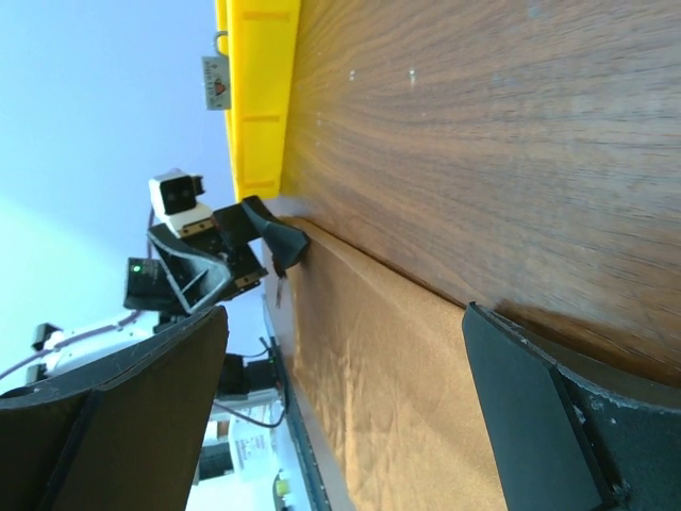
Relative to the camera, is the point at (598, 373) farther off than the point at (315, 68)?
no
What's the range from the camera to the point at (5, 251)? Round it.
The camera sees the point at (5, 251) at a depth of 91 centimetres.
What is the depth value of the point at (553, 192)? Round it.
The range from the camera to the point at (553, 192) is 11 centimetres.
